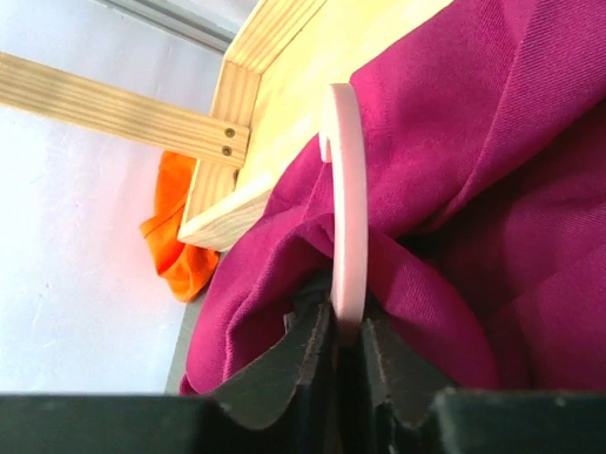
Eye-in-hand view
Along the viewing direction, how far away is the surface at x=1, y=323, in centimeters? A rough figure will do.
69 centimeters

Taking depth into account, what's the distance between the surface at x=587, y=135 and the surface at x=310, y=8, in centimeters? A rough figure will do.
40 centimeters

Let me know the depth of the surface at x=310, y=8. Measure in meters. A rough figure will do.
0.50 meters

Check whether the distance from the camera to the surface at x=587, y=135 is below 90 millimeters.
no

